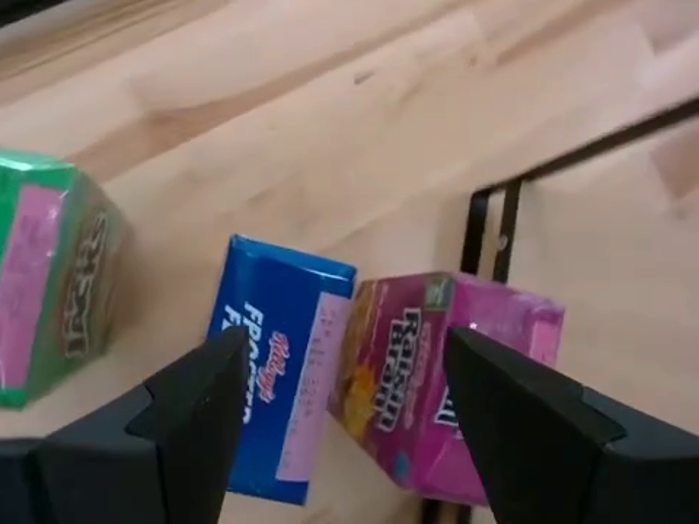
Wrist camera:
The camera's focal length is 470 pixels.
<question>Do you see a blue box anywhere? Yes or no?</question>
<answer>yes</answer>
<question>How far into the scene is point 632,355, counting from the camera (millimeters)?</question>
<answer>265 mm</answer>
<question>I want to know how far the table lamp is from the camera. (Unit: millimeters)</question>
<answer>no table lamp in view</answer>
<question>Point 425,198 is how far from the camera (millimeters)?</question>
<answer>290 mm</answer>
